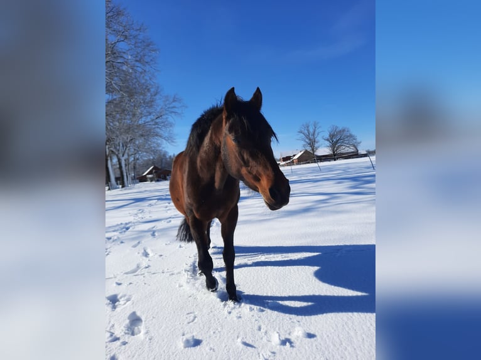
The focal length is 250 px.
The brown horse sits 2.15 m from the camera.
